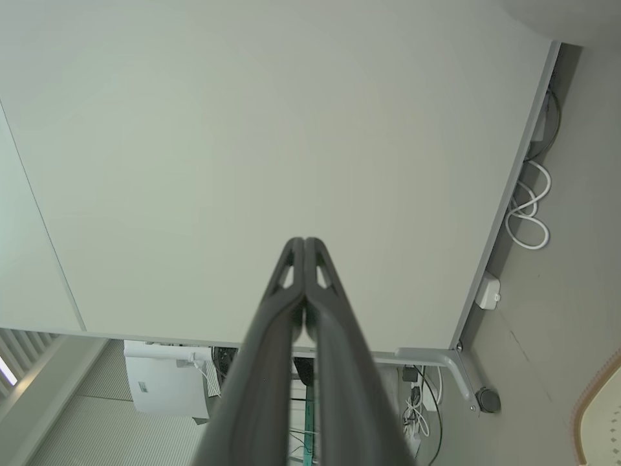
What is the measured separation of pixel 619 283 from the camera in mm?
529

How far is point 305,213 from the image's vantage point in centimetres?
78.8

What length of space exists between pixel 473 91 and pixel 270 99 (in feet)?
1.37

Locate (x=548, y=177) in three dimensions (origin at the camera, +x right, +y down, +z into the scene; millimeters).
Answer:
(537, -127, 710)

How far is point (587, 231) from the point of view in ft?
1.98

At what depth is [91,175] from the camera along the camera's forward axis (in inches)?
29.15

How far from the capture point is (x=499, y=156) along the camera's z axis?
0.71m

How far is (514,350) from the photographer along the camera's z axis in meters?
0.81

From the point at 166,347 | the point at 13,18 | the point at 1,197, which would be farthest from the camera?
the point at 166,347

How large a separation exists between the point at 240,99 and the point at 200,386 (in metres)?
1.28

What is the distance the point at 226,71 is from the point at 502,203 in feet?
2.27

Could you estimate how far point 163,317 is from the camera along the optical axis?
38.19 inches

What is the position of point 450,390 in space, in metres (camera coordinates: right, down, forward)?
(0.511, 0.578, 1.160)

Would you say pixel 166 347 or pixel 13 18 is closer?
pixel 13 18

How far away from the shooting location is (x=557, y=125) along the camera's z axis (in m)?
0.69

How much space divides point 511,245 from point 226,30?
852 millimetres

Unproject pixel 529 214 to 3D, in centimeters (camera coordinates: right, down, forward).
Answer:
(53.1, -4.5, 76.8)

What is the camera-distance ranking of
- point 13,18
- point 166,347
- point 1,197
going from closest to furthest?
1. point 13,18
2. point 1,197
3. point 166,347

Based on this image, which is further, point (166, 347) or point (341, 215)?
point (166, 347)

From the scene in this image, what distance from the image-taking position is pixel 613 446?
403 millimetres

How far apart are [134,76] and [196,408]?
144.4 cm

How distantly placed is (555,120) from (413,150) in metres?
0.32

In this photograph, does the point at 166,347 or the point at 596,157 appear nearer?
the point at 596,157
